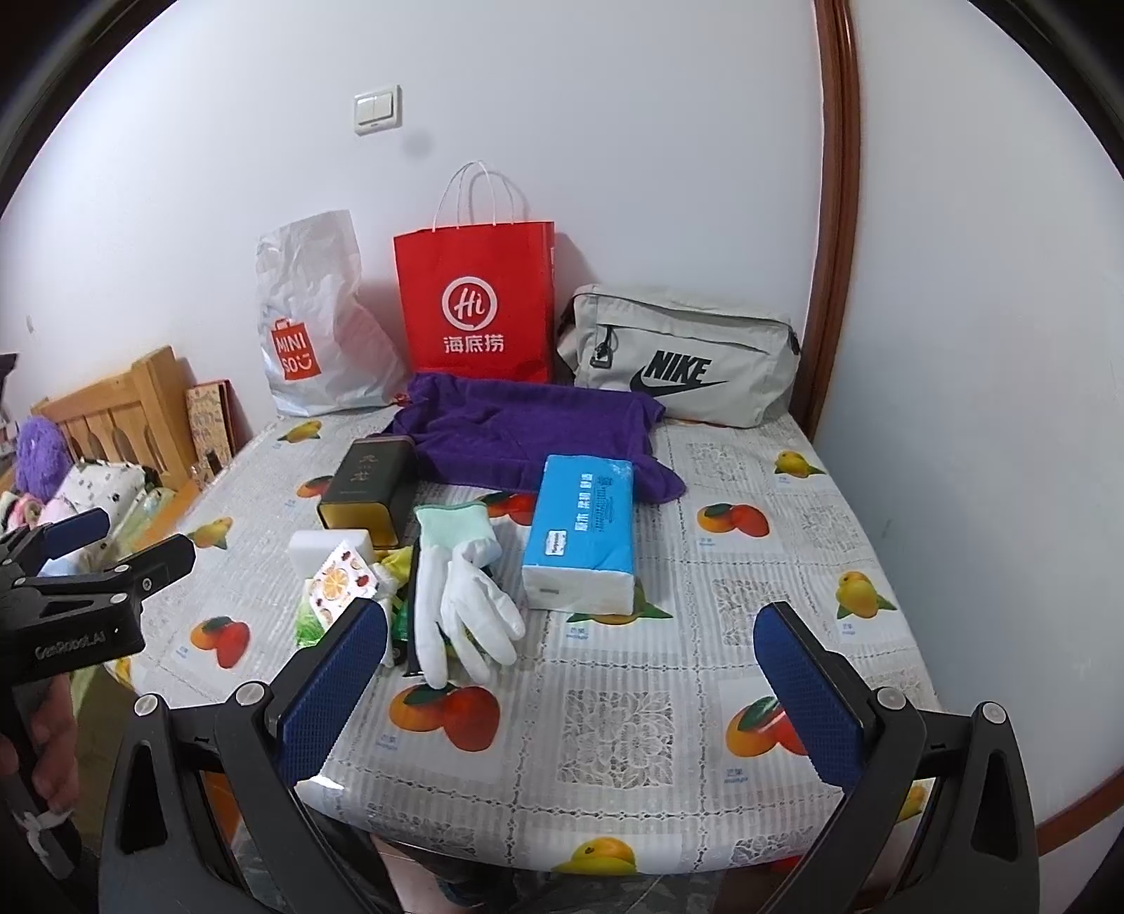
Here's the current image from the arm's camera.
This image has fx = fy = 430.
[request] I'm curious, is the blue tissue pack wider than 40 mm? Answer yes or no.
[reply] Yes
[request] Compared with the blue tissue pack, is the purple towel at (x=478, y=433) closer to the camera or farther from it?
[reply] farther
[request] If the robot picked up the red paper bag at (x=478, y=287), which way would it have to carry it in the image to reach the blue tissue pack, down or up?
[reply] down
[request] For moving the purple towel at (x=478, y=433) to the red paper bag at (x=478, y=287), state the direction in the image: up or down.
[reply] up
